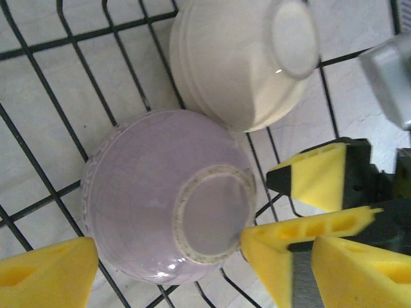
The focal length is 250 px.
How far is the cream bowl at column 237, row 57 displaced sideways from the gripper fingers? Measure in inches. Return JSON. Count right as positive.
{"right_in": 0.8}
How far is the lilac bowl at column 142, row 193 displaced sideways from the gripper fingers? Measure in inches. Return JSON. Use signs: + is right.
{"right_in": -1.1}
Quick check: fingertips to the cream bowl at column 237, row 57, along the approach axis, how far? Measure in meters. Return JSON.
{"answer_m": 0.091}
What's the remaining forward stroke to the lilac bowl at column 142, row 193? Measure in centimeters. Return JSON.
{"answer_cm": 3.2}
